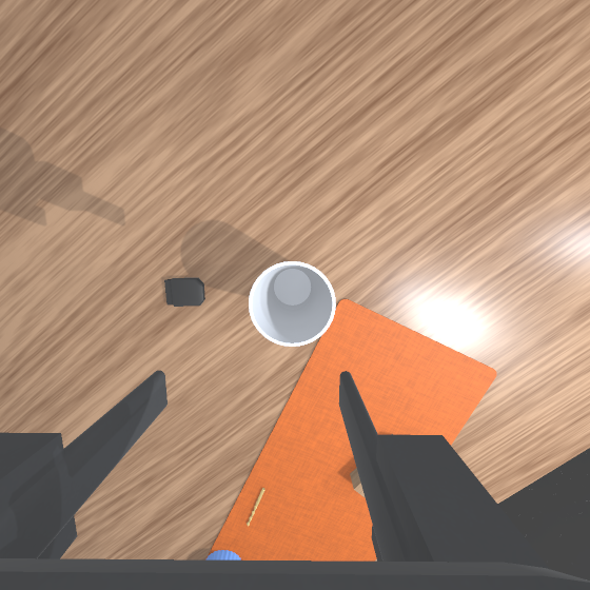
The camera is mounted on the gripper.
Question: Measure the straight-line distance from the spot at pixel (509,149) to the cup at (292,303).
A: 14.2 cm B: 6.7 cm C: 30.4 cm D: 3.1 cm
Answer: C

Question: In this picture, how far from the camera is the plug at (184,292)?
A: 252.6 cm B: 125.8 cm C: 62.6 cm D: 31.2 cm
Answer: D

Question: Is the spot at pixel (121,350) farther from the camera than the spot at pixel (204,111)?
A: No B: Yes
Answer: B

